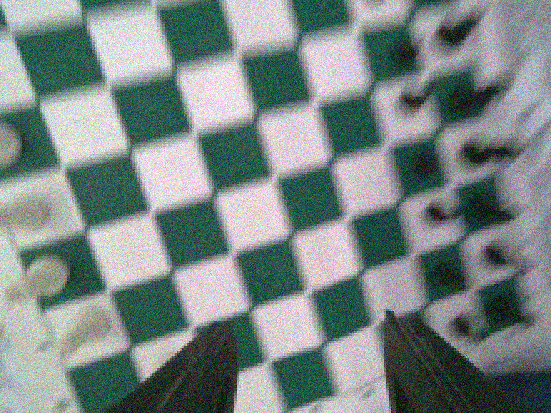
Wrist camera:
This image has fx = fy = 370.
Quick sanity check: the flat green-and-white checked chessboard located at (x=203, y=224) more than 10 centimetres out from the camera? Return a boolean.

true

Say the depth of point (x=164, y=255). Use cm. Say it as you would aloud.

twenty-two centimetres

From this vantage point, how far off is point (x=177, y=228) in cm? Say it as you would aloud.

twenty-two centimetres

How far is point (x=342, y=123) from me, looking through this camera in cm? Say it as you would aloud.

twenty-three centimetres

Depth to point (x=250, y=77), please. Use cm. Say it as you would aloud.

twenty-two centimetres

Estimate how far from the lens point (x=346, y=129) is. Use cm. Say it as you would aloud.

twenty-three centimetres

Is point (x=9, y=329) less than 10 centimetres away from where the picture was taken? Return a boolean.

false

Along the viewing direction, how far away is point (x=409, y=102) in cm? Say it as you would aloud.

twenty-three centimetres

